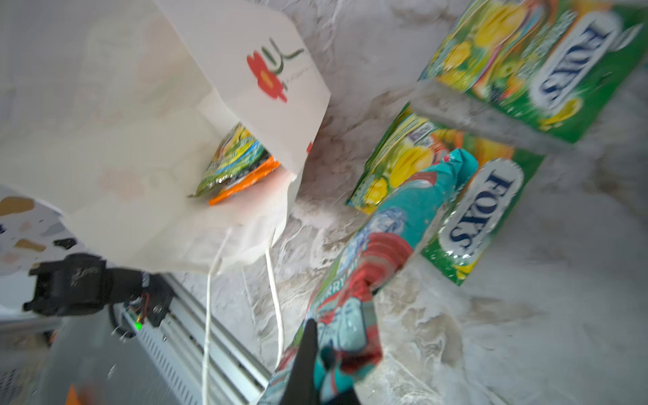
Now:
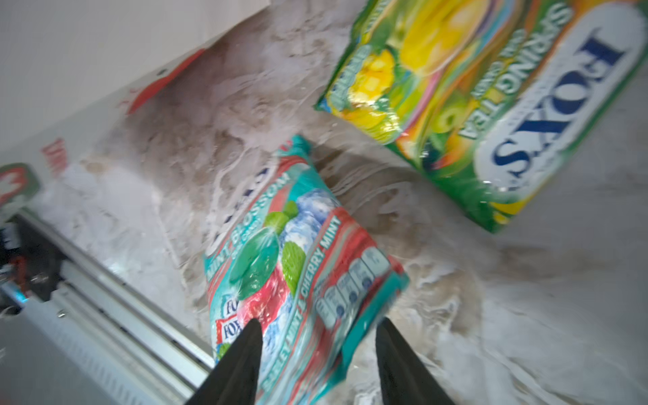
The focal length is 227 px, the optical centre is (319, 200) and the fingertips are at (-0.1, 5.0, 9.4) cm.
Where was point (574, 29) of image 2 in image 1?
[481, 171]
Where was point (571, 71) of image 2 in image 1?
[484, 191]
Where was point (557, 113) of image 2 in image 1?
[480, 213]
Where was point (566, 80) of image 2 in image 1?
[482, 195]
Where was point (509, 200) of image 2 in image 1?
[464, 263]
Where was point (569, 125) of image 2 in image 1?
[489, 219]
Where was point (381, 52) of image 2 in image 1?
[380, 179]
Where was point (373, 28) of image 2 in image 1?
[375, 166]
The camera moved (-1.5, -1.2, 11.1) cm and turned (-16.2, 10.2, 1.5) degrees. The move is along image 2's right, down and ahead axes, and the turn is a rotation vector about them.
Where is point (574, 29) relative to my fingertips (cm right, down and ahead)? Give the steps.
Match in image 1: (481, 171)
Lens distortion: small
Without the rotation = (481, 171) rotated by (16.2, -10.2, -1.5) degrees = (434, 104)
Disparity in x = 434 - 574 = -140 px
Pixels from centre = 434 - 319 = 115 px
Depth = (focal length * move right - pixels from centre * move ahead) / disparity = (227 * (-1.5) - 115 * 11.1) / (-140) = (-340.5 - 1276.5) / (-140) = -1617 / (-140) = 11.6 cm
Right of the camera ≈ 13.1 cm
Down from the camera ≈ -8.2 cm
From the fingertips = (right, down, depth) - fingertips = (13.1, -8.2, 11.6) - (-0.1, 5.0, 9.4) = (13.2, -13.2, 2.2) cm
Is that point where the fingertips would close? no
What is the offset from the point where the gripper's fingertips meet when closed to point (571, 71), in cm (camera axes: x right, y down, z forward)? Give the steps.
Match in image 1: (484, 191)
Lens distortion: small
Without the rotation = (484, 191) rotated by (16.2, -10.2, -1.5) degrees = (434, 125)
Disparity in x = 434 - 571 = -137 px
Pixels from centre = 434 - 319 = 115 px
Depth = (focal length * move right - pixels from centre * move ahead) / disparity = (227 * (-1.5) - 115 * 11.1) / (-137) = (-340.5 - 1276.5) / (-137) = -1617 / (-137) = 11.8 cm
Right of the camera ≈ 13.2 cm
Down from the camera ≈ -6.3 cm
From the fingertips = (right, down, depth) - fingertips = (13.2, -6.3, 11.8) - (-0.1, 5.0, 9.4) = (13.3, -11.3, 2.4) cm
Is that point where the fingertips would close? no
